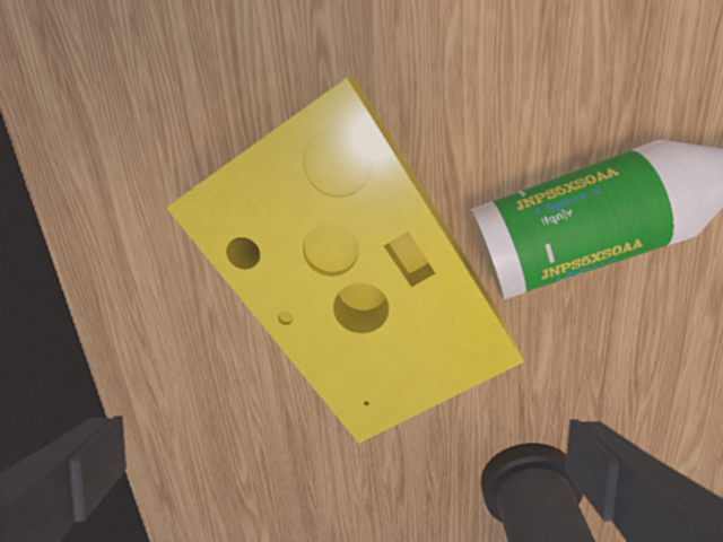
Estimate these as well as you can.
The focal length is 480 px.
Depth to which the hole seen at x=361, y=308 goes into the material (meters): 0.035
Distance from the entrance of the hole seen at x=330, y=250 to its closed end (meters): 0.008
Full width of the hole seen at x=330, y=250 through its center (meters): 0.035
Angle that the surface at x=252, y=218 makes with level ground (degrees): 0
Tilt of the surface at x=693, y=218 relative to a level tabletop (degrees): 16
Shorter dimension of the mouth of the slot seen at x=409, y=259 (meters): 0.018
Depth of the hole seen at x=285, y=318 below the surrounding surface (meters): 0.005
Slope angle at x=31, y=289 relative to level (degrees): 90
